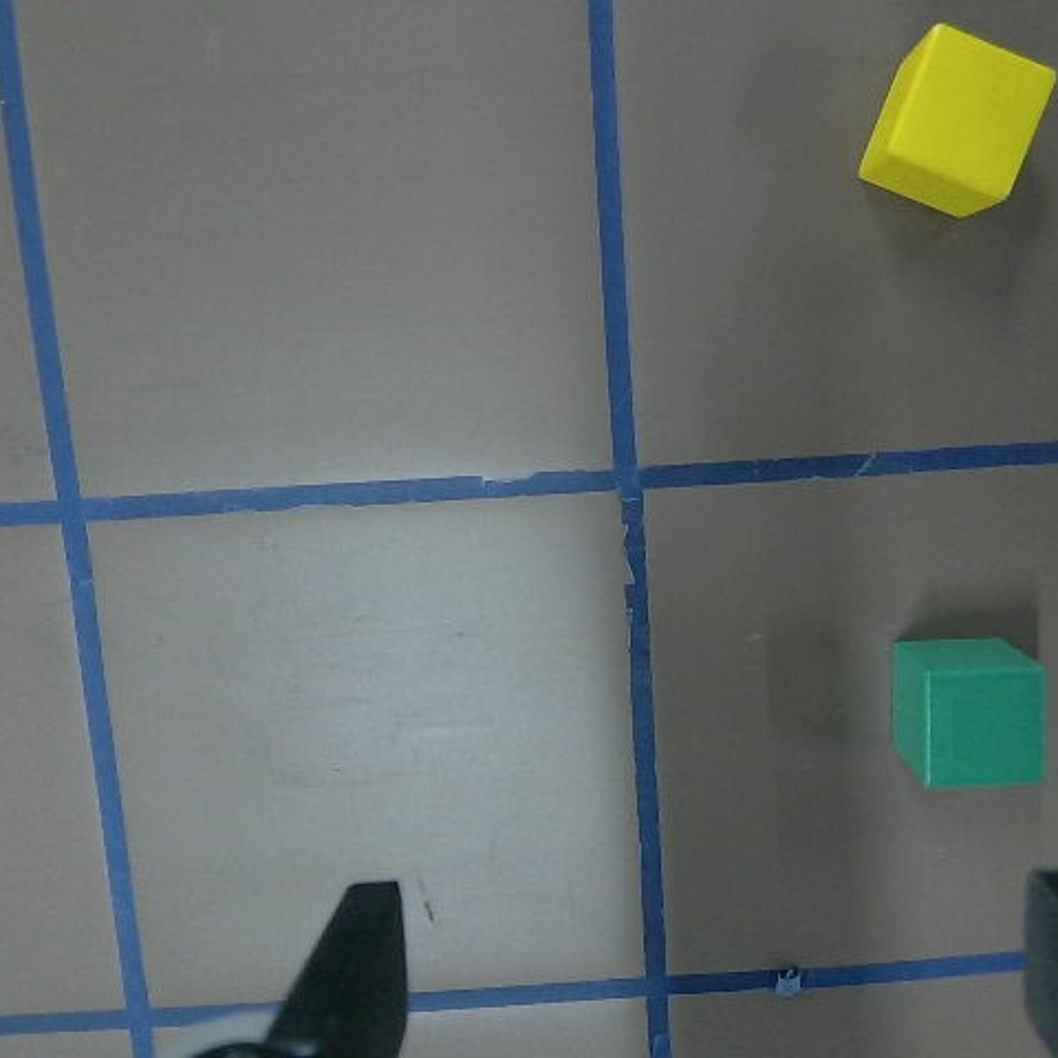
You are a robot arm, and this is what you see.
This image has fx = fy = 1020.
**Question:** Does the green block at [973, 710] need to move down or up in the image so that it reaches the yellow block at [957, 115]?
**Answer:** up

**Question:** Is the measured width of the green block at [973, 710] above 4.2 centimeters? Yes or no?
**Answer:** yes

